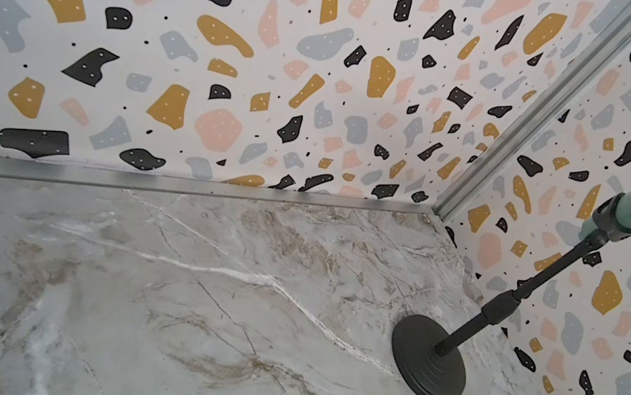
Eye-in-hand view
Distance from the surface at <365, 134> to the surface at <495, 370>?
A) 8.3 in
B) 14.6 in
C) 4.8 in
B

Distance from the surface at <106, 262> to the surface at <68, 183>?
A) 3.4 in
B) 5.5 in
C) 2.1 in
A

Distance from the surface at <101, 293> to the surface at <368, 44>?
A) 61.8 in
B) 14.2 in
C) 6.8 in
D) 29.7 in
B

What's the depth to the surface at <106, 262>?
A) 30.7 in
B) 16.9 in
B

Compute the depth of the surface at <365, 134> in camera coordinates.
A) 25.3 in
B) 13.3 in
A

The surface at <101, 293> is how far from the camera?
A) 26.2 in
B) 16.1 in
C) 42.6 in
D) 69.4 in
B

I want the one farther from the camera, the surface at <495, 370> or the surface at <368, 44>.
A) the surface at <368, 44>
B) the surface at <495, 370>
B

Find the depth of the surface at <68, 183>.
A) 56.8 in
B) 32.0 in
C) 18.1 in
C

